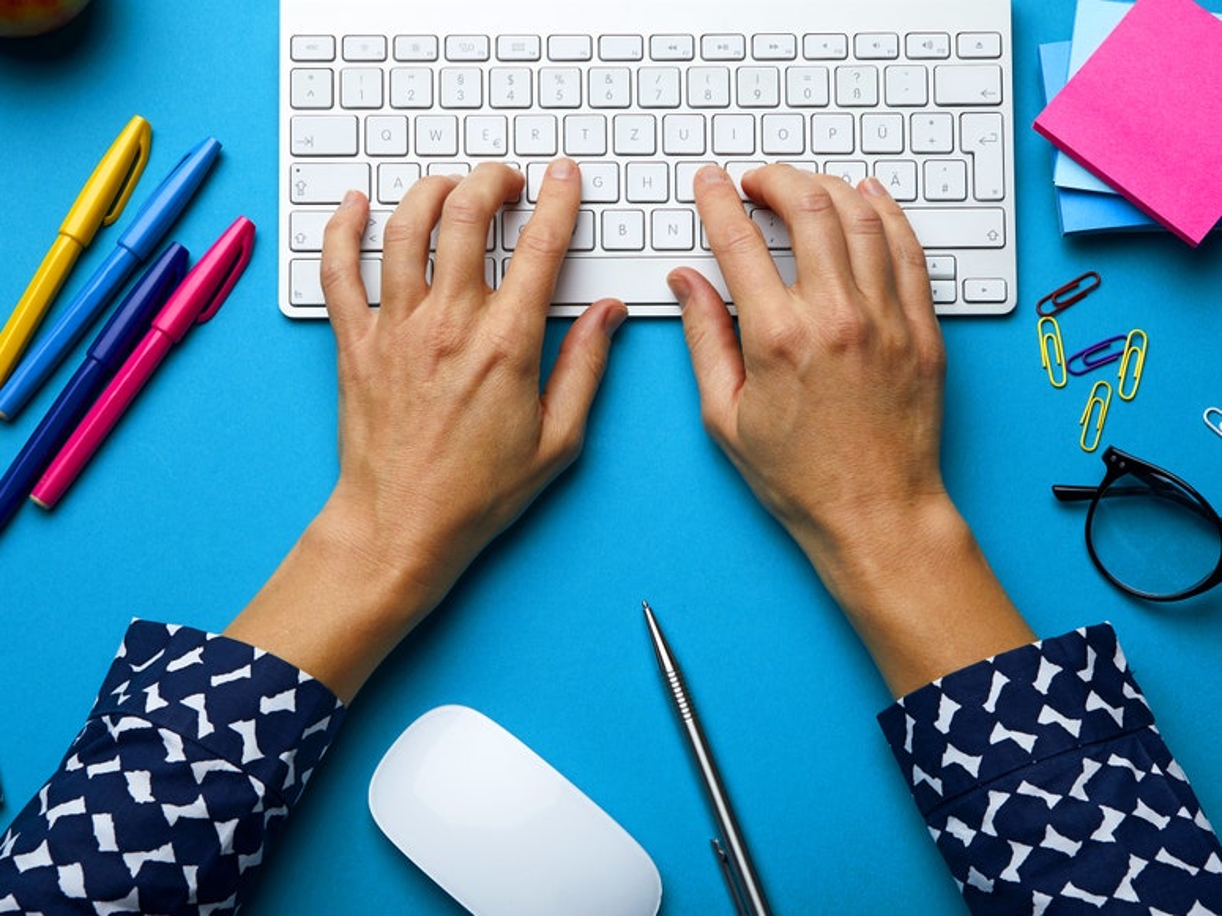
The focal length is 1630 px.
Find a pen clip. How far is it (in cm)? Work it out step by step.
Position in the image: (230, 265)
Edges: (201, 323), (248, 219)
Apparent size = √((248 − 201)² + (323 − 219)²) = 114 px
Physical size ≈ 4.4 cm
Distance from the camera = focal length × physical size ÷ apparent size = 1630 × 4.4 ÷ 114 = 62.9 cm
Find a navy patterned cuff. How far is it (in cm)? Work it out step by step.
Position in the image: (1014, 713)
Edges: (894, 754), (1128, 672)
Apparent size = √((1128 − 894)² + (754 − 672)²) = 248 px
Physical size ≈ 8.6 cm
Distance from the camera = focal length × physical size ÷ apparent size = 1630 × 8.6 ÷ 248 = 56.5 cm
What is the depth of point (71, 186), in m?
0.632
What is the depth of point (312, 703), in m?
0.574
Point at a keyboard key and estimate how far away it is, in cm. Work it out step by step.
Position in the image: (959, 226)
Edges: (909, 219), (1005, 229)
Apparent size = √((1005 − 909)² + (229 − 219)²) = 97 px
Physical size ≈ 3.7 cm
Distance from the camera = focal length × physical size ÷ apparent size = 1630 × 3.7 ÷ 97 = 62.2 cm
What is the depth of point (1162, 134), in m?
0.614
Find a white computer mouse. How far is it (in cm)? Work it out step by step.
Position in the image: (505, 823)
Edges: (385, 754), (656, 912)
Apparent size = √((656 − 385)² + (912 − 754)²) = 314 px
Physical size ≈ 11.2 cm
Distance from the camera = focal length × physical size ÷ apparent size = 1630 × 11.2 ÷ 314 = 58.1 cm
